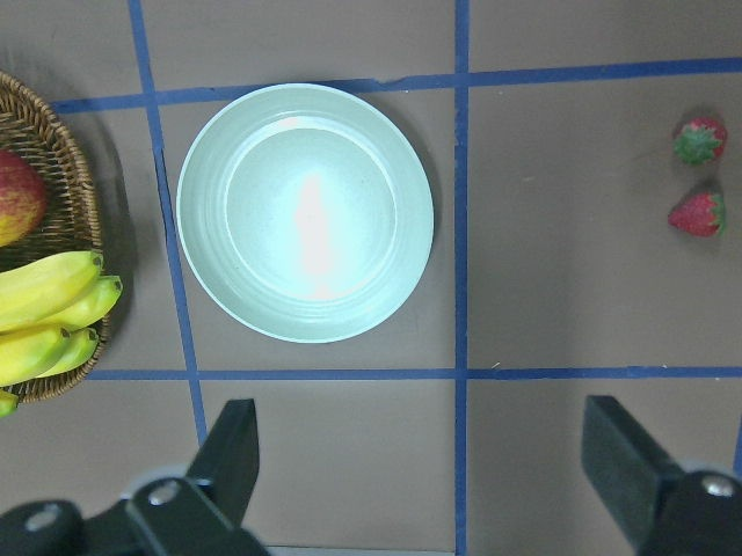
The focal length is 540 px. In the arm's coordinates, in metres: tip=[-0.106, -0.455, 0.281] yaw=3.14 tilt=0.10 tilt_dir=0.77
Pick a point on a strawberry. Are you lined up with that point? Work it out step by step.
Strawberry: pixel (699, 145)
Going straight down, the gripper lands at: (427, 235)
Offset right in the picture: about 0.186 m
Offset up in the picture: about 0.062 m
Picture right, in the arm's axes = (cos(yaw), sin(yaw)) = (cos(3.14), sin(3.14)) = (-1.000, 0.002)
Picture up, in the arm's axes = (-sin(yaw), cos(yaw)) = (-0.002, -1.000)
Move = offset right * picture right + offset up * picture up = 0.186 * (-1.000, 0.002) + 0.062 * (-0.002, -1.000) = (-0.186, -0.062) m
Goal = tip + move = (-0.106, -0.455) + (-0.186, -0.062) = (-0.292, -0.517) m
Distance to move = sqrt((-0.186)^2 + (-0.062)^2) = 0.196 m
Lined up (within 0.02 m)? 0.196 >= 0.02, so no
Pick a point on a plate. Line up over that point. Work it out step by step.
Plate: pixel (305, 205)
Going straight down, the gripper lands at: (427, 235)
Offset right in the picture: about -0.095 m
Offset up in the picture: about 0.021 m
Picture right, in the arm's axes = (cos(yaw), sin(yaw)) = (cos(3.14), sin(3.14)) = (-1.000, 0.002)
Picture up, in the arm's axes = (-sin(yaw), cos(yaw)) = (-0.002, -1.000)
Move = offset right * picture right + offset up * picture up = -0.095 * (-1.000, 0.002) + 0.021 * (-0.002, -1.000) = (0.095, -0.021) m
Goal = tip + move = (-0.106, -0.455) + (0.095, -0.021) = (-0.011, -0.476) m
Distance to move = sqrt(0.095^2 + (-0.021)^2) = 0.097 m
Lined up to begin with (within 0.02 m)? 0.097 >= 0.02, so no
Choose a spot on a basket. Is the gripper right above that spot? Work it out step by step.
Basket: pixel (31, 132)
Going straight down, the gripper lands at: (427, 235)
Offset right in the picture: about -0.311 m
Offset up in the picture: about 0.081 m
Picture right, in the arm's axes = (cos(yaw), sin(yaw)) = (cos(3.14), sin(3.14)) = (-1.000, 0.002)
Picture up, in the arm's axes = (-sin(yaw), cos(yaw)) = (-0.002, -1.000)
Move = offset right * picture right + offset up * picture up = -0.311 * (-1.000, 0.002) + 0.081 * (-0.002, -1.000) = (0.311, -0.082) m
Goal = tip + move = (-0.106, -0.455) + (0.311, -0.082) = (0.205, -0.537) m
Distance to move = sqrt(0.311^2 + (-0.082)^2) = 0.322 m
Lined up (within 0.02 m)? 0.322 >= 0.02, so no
